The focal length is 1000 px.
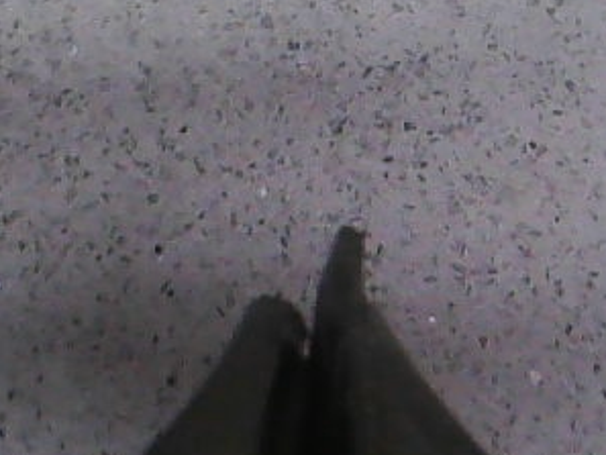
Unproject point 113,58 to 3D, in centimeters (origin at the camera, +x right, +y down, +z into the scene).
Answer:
(-5.0, -4.5, 26.4)

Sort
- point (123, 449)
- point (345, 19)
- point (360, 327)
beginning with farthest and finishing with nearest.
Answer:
1. point (345, 19)
2. point (123, 449)
3. point (360, 327)

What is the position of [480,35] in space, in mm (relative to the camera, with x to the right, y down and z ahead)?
(50, -54, 279)

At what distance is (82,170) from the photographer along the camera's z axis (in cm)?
25.9

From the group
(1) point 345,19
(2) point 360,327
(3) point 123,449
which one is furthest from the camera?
(1) point 345,19

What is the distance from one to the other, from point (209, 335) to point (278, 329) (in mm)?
145

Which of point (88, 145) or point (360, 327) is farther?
point (88, 145)

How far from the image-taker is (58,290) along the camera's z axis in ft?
0.84

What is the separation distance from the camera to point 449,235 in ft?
0.89

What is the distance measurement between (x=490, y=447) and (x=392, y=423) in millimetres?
181

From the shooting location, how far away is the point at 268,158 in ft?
0.87

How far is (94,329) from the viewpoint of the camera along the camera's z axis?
0.26 metres

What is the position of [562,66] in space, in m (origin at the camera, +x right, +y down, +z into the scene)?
(0.074, -0.046, 0.281)

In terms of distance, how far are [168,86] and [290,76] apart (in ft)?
0.11

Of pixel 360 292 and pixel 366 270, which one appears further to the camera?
pixel 366 270

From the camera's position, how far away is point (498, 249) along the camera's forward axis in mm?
271

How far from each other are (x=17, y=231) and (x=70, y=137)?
0.03 metres

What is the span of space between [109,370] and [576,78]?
150 mm

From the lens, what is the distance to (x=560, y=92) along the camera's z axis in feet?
0.92

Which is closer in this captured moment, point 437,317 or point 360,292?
point 360,292

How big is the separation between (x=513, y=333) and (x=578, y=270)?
0.03 meters

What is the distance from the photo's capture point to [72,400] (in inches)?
9.92

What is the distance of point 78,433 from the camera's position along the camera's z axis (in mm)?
251
